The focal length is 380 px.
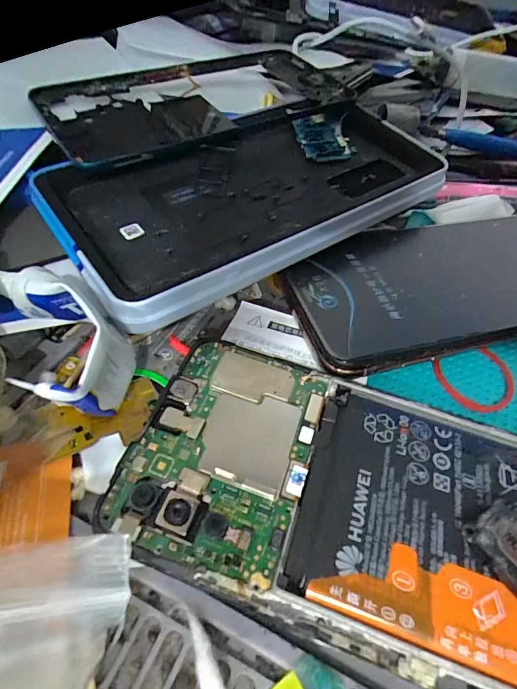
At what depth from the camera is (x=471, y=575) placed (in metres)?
0.094

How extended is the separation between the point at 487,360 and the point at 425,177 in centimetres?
9.8

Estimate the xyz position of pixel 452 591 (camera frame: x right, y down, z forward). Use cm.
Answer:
(4.7, 6.0, 9.2)

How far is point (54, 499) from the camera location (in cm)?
10.8

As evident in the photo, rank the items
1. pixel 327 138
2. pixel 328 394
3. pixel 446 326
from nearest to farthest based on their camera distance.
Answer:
pixel 328 394 → pixel 446 326 → pixel 327 138

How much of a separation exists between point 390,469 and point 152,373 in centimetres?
8.9

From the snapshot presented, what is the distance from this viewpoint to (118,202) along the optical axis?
169 mm

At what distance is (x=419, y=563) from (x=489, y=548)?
1.8 centimetres

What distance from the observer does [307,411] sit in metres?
0.124

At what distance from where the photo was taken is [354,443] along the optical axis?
116 millimetres

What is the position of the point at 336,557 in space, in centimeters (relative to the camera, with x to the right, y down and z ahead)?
(2.0, 5.4, 9.5)

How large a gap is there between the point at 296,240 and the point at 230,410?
0.076 m

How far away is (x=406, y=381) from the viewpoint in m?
0.145

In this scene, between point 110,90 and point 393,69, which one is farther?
point 393,69

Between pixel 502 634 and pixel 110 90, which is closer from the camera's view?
pixel 502 634

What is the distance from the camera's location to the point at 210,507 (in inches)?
4.07

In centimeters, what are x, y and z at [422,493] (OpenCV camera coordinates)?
(4.7, 4.2, 10.7)

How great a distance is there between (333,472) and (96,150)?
17.5cm

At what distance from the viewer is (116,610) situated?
7.3cm

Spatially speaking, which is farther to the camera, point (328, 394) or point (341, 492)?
point (328, 394)

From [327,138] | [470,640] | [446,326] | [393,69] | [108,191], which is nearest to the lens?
[470,640]

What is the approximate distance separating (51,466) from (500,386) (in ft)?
0.529

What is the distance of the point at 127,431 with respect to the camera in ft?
0.408
